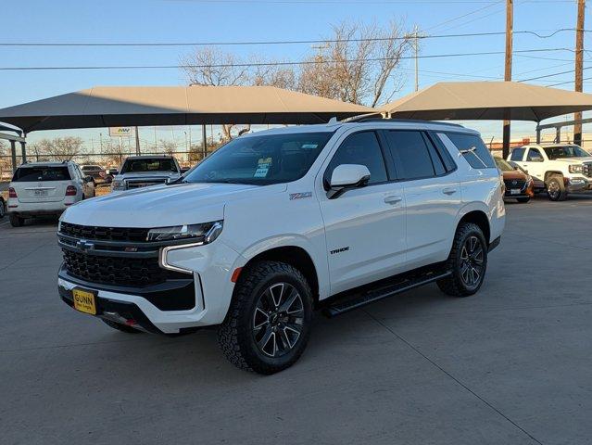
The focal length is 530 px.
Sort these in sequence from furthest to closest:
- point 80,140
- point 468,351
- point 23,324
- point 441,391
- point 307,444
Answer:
1. point 80,140
2. point 23,324
3. point 468,351
4. point 441,391
5. point 307,444

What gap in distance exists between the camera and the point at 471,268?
6.24 meters

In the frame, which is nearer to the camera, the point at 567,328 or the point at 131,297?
the point at 131,297

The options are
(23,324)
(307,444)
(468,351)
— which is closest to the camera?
(307,444)

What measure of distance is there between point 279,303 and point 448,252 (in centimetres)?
252

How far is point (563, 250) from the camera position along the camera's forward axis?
9.00 meters

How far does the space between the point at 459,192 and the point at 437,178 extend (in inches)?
17.4

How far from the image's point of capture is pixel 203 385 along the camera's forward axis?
3971 mm

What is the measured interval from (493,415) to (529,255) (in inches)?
235

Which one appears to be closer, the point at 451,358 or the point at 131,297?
the point at 131,297

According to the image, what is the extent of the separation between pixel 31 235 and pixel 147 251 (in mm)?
10879

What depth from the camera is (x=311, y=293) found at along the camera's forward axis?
4.37m

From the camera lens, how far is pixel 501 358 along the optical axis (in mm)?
4277

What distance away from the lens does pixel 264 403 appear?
11.9 ft

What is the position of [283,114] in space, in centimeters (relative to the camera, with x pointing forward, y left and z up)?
(2116, 48, 428)

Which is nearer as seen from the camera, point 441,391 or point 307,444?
point 307,444

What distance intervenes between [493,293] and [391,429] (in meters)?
3.63

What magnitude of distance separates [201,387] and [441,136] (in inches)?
151

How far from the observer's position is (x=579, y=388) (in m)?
3.70

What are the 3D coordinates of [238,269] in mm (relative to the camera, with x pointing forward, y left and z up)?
(3711, 399, -325)

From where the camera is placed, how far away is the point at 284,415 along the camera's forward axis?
11.3 feet

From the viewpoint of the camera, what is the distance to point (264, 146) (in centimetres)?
506

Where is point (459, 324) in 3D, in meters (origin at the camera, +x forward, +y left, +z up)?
(5.20, -1.60, -0.99)
